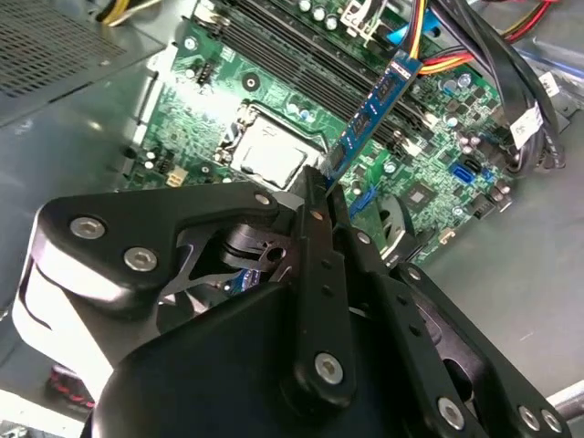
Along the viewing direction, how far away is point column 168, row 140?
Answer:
264 mm
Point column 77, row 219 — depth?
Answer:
74 mm
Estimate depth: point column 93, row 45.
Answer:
186 mm
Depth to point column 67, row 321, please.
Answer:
71 mm
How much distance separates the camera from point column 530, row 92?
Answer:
169 mm
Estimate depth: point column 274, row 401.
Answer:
62 mm
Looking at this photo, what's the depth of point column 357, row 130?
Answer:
153 mm
